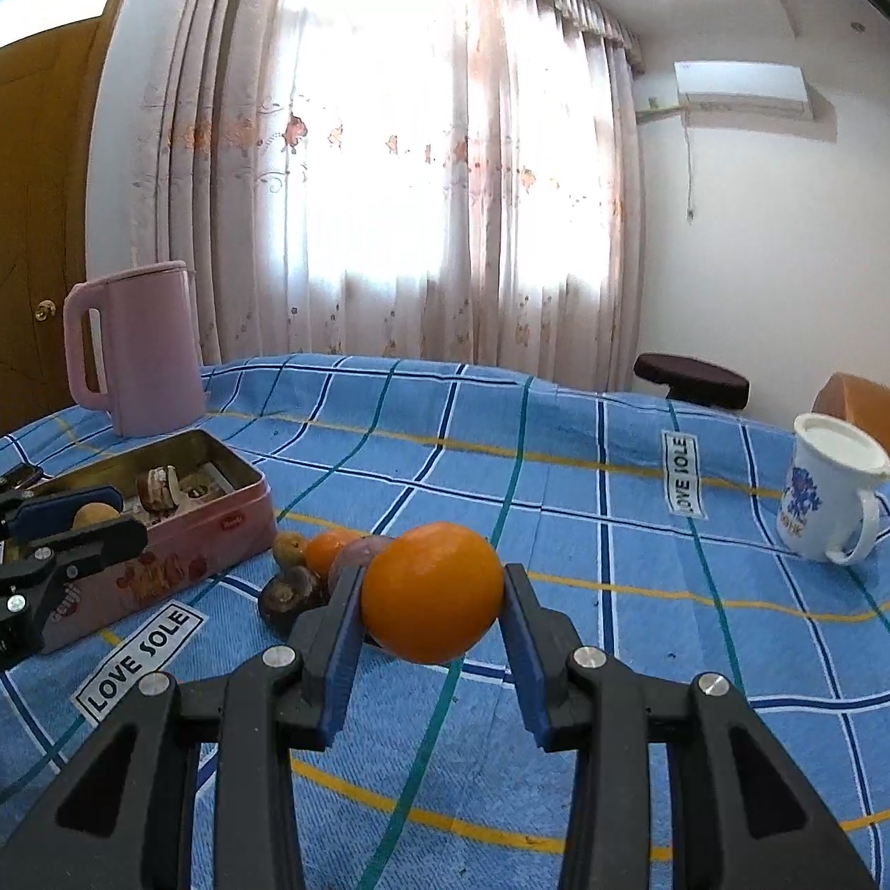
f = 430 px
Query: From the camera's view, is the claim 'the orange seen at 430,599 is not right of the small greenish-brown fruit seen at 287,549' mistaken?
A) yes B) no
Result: A)
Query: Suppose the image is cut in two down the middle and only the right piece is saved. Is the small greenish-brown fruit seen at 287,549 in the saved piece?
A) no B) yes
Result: A)
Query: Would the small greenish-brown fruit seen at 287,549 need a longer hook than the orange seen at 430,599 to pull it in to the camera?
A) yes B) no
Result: A)
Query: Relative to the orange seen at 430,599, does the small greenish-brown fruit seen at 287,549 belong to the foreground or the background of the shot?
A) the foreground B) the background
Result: B)
